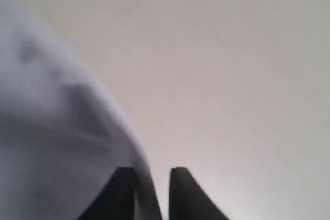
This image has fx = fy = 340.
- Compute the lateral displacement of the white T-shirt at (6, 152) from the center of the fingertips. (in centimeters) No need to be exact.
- Maybe 7 cm to the left.
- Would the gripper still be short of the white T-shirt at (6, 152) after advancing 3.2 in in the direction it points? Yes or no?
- no
